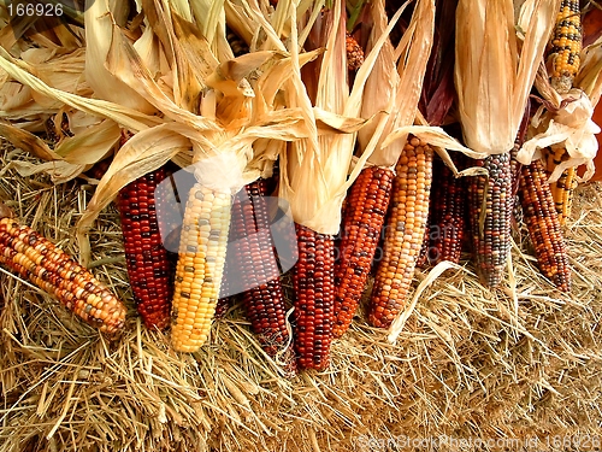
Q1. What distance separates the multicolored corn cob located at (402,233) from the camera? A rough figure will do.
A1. Approx. 0.73 m.

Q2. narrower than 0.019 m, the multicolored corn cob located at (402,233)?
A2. No.

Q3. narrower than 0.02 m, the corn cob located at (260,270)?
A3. No.

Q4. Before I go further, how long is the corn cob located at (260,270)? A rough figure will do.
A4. Approx. 0.17 m.

